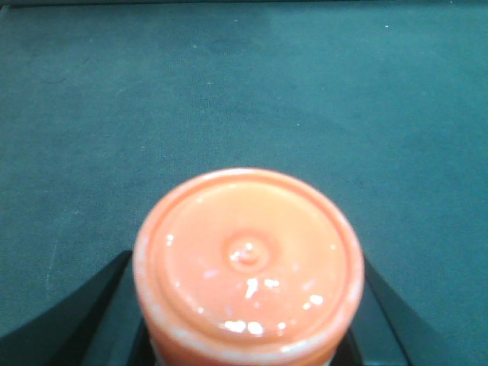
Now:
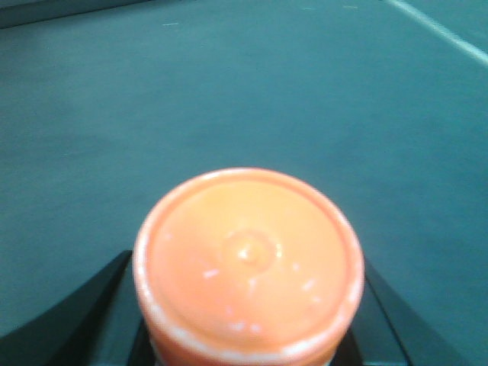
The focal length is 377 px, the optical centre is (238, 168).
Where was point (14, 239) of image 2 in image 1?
[38, 232]
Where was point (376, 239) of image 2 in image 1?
[403, 246]
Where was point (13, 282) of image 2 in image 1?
[37, 276]
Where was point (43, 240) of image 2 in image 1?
[67, 235]
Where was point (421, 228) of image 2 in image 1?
[449, 237]
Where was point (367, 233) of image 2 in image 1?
[393, 240]
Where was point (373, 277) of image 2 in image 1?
on the gripper
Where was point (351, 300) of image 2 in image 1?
on the gripper
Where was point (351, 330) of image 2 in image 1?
on the gripper
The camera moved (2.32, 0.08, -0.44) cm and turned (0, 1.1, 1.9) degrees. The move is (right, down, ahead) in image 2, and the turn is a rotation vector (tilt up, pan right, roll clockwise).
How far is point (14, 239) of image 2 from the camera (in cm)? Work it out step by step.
Match in image 1: (38, 232)
Lens distortion: small
Corrected for the turn = (38, 232) rotated by (0, -1.1, -1.9) degrees = (31, 239)
Parallax in x = 31 - 14 = 17 px
Pixels from centre = 31 - 238 = -207 px
Depth = (focal length × move right - pixels from centre × move ahead) / parallax = (377 × 2.32 - (-207) × (-0.44)) / 17 = (874.64 - 91.08) / 17 = 783.56 / 17 = 46.1 cm
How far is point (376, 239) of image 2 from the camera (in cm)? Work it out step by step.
Match in image 1: (403, 246)
Lens distortion: small
Corrected for the turn = (403, 246) rotated by (0, -1.1, -1.9) degrees = (397, 240)
Parallax in x = 397 - 376 = 21 px
Pixels from centre = 397 - 238 = 159 px
Depth = (focal length × move right - pixels from centre × move ahead) / parallax = (377 × 2.32 - 159 × (-0.44)) / 21 = (874.64 - (-69.96)) / 21 = 944.6 / 21 = 45.0 cm
